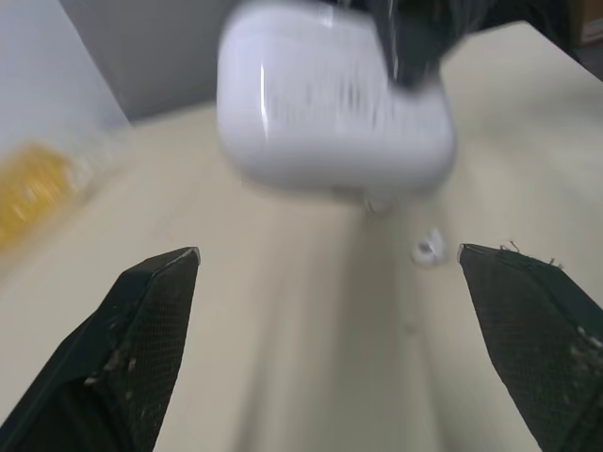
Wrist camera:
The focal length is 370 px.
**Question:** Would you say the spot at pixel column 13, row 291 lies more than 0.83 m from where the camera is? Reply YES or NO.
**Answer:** NO

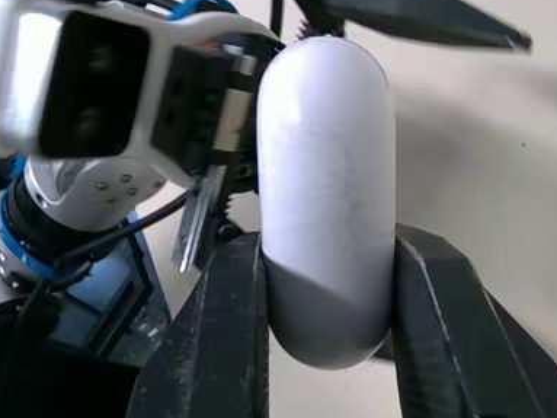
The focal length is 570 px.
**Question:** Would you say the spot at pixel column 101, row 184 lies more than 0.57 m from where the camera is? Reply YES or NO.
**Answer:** NO

